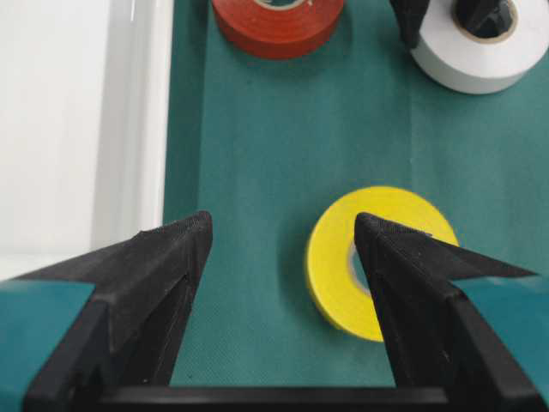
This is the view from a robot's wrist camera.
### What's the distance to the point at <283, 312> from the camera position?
~27.0 cm.

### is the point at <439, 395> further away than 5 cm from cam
Yes.

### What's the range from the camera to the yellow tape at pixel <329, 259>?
~25.8 cm.

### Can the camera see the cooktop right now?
No.

